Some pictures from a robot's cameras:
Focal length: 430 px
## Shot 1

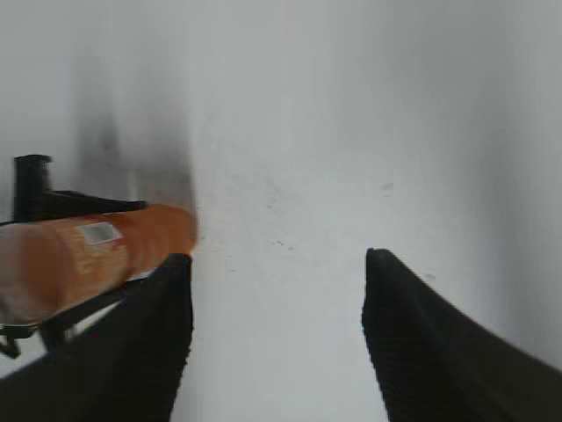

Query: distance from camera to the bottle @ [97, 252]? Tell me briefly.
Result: That's 29.0 cm.
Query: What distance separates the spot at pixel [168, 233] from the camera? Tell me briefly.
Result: Estimated at 37.6 cm.
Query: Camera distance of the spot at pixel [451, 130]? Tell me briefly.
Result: Around 35.7 cm.
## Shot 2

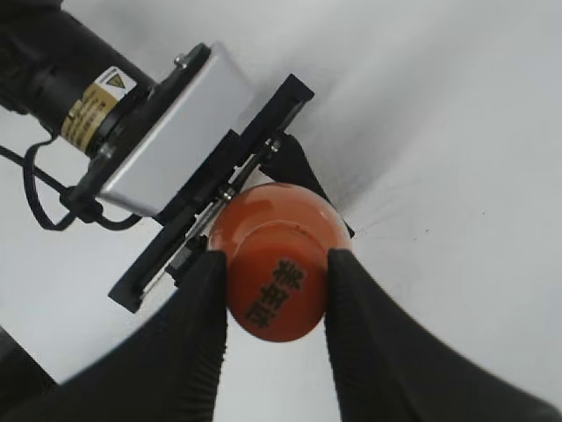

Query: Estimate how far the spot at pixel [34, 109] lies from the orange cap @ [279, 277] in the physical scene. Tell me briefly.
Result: Looks like 17.2 cm.
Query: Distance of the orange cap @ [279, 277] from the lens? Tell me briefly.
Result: 11.2 cm from the camera.
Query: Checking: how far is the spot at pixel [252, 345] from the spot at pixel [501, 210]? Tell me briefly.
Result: Looks like 23.1 cm.
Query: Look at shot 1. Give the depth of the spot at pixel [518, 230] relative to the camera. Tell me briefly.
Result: Close to 35.1 cm.
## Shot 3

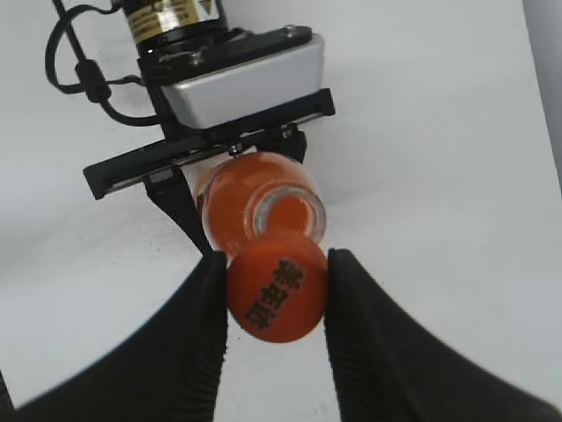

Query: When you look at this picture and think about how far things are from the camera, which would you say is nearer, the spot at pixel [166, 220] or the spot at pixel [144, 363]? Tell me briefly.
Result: It's the spot at pixel [144, 363].
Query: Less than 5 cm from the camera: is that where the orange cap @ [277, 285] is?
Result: No.
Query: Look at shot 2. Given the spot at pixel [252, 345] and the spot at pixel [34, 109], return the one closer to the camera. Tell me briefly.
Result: The spot at pixel [34, 109] is in front.
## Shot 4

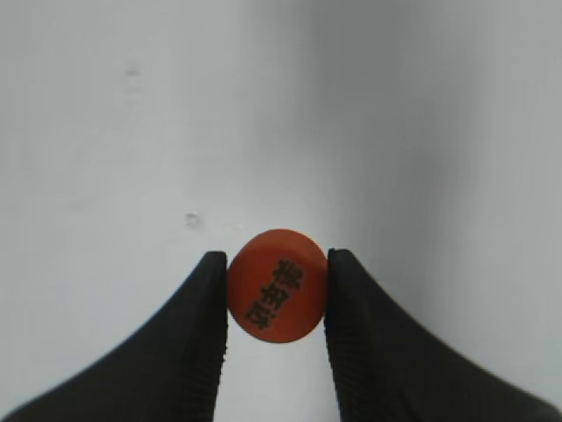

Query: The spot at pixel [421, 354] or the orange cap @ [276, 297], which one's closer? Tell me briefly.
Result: The nearer one is the spot at pixel [421, 354].
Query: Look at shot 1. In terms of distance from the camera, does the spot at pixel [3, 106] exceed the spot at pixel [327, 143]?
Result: Yes.
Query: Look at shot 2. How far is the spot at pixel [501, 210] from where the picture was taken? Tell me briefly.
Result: It's roughly 35.5 cm from the lens.
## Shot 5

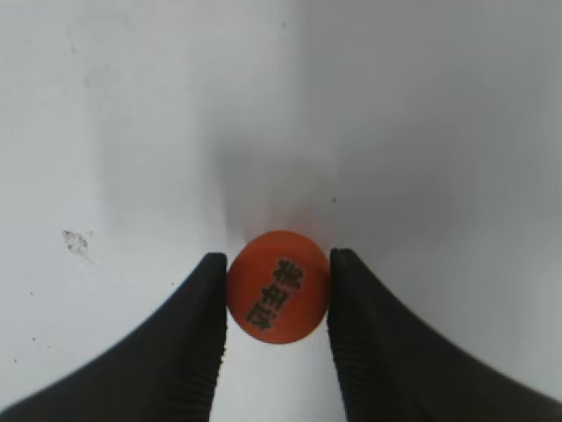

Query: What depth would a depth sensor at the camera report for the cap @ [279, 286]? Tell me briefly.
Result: The depth is 11.2 cm.
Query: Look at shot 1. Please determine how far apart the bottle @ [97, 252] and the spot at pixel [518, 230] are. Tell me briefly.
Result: It comes to 32.0 cm.
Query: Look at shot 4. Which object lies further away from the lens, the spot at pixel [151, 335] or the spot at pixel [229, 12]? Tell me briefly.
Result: It's the spot at pixel [229, 12].
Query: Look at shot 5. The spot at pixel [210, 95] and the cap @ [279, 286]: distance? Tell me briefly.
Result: The distance is about 5.7 cm.
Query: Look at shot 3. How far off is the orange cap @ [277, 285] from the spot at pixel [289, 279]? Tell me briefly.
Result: Straight line: 0.3 cm.
